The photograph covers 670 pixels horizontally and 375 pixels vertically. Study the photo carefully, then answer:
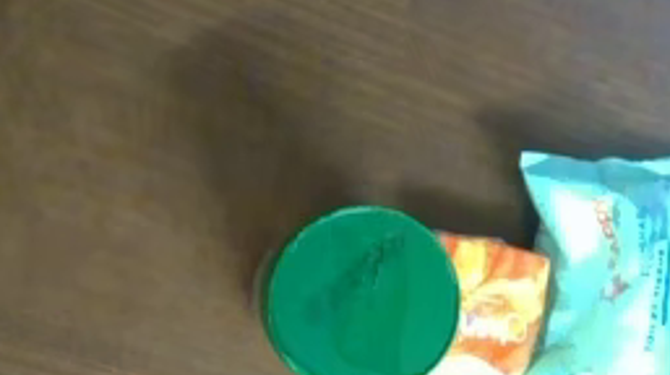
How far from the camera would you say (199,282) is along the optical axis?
35.9cm

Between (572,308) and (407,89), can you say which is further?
(407,89)

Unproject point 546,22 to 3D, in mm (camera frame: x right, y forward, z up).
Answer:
(91, 393, 71)

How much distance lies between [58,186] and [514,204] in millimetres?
198

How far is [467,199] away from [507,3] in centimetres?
8.7

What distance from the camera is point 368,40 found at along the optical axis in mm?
381

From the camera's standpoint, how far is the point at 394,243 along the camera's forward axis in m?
0.289

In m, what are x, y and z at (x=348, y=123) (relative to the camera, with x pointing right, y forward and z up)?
(0.005, 0.376, 0.027)

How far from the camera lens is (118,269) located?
13.95 inches

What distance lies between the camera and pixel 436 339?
286mm

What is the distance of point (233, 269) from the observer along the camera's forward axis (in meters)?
0.362

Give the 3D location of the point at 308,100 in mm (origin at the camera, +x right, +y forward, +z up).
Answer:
(-12, 374, 37)

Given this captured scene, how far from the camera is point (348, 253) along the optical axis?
0.943 ft

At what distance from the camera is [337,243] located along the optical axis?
28.7 cm

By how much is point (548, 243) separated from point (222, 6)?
6.70 inches

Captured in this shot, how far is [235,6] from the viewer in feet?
1.225

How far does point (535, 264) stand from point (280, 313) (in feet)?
0.395

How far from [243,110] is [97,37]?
7.0 centimetres

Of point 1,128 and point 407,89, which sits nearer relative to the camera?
point 1,128
